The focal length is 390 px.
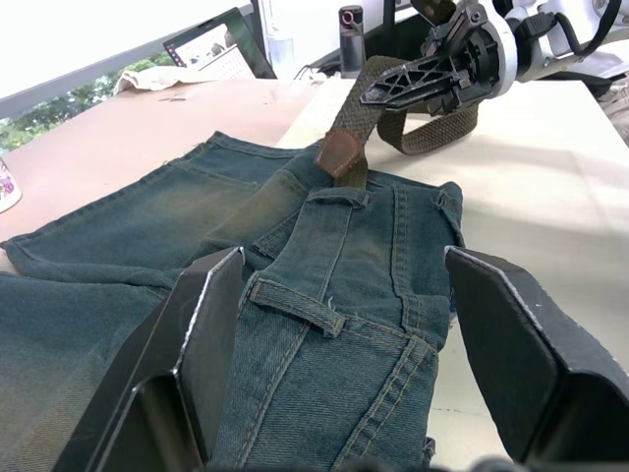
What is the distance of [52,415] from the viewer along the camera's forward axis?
0.217 meters

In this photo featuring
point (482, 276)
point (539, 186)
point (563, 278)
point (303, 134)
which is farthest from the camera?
point (303, 134)

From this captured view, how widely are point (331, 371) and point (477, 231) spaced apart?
0.633 ft

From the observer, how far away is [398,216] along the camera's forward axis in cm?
31.9

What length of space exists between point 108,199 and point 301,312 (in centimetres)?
27.9

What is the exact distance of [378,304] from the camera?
245mm

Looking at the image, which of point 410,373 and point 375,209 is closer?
point 410,373

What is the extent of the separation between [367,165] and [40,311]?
0.952ft

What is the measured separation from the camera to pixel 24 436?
210mm

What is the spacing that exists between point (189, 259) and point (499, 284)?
272mm

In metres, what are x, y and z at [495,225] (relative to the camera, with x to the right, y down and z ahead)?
(0.159, -0.006, 0.334)

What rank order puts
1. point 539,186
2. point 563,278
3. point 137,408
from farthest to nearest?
1. point 539,186
2. point 563,278
3. point 137,408

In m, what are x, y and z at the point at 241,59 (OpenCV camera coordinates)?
(-0.188, -0.459, 1.018)

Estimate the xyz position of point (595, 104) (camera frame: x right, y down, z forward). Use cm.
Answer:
(37.8, -17.1, 50.7)

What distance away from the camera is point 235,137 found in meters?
0.517

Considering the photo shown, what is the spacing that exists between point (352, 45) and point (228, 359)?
43.90 inches

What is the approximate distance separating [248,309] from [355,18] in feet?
3.293

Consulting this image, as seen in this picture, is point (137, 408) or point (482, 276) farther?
point (482, 276)

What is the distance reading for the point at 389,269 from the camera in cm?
27.3

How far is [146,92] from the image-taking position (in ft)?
2.276

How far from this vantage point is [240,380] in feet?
0.713

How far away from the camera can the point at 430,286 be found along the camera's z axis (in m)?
0.261
